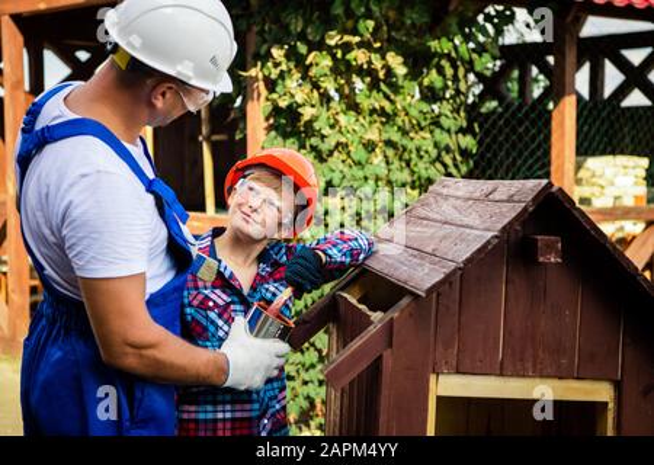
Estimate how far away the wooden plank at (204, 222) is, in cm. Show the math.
Edges: (188, 222), (226, 224)
Physical size ≈ 29.2 cm
Size in pixels = √((226 − 188)² + (224 − 222)²) = 38 px
Focal length ≈ 760 px
Depth = focal length × physical size ÷ size in pixels = 760 × 29.2 ÷ 38 = 584.0 cm
